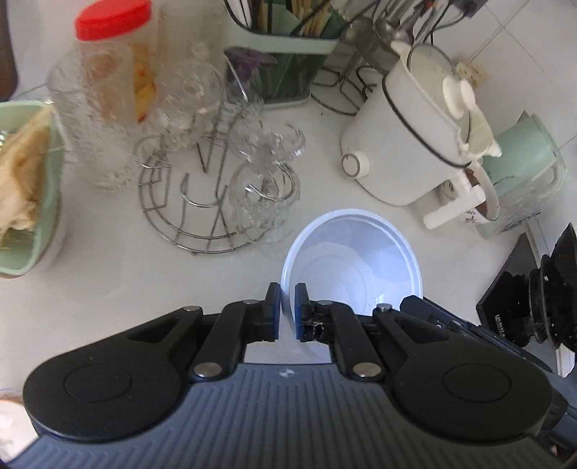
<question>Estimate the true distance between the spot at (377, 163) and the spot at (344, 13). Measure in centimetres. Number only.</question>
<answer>24.6</answer>
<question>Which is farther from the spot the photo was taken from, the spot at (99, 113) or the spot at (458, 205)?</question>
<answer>spot at (458, 205)</answer>
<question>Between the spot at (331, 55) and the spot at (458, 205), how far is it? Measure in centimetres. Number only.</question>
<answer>36.0</answer>
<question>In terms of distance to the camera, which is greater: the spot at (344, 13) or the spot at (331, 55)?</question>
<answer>spot at (331, 55)</answer>
